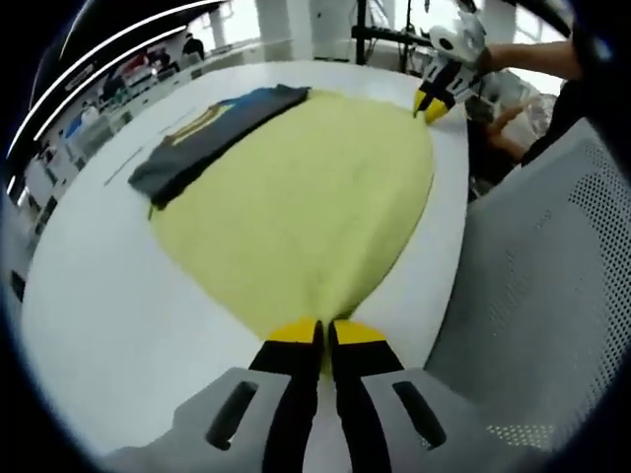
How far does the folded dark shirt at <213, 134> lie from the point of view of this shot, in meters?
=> Estimated at 0.258m.
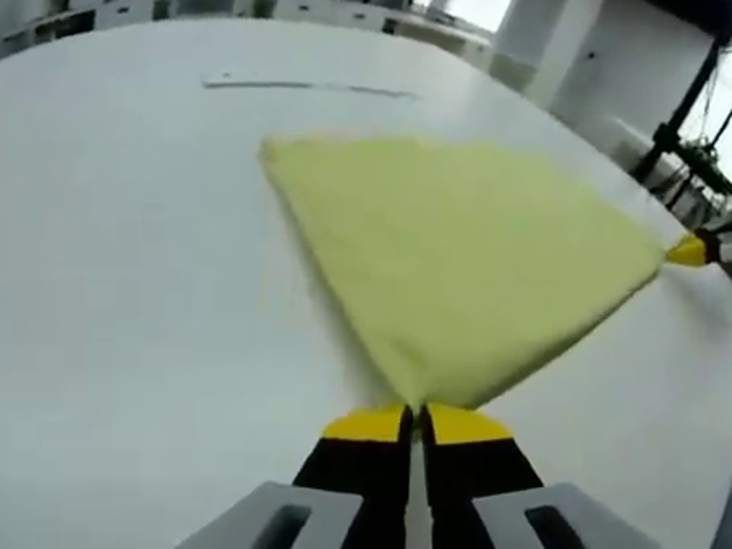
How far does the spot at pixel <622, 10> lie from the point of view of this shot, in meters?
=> Estimated at 2.655m.
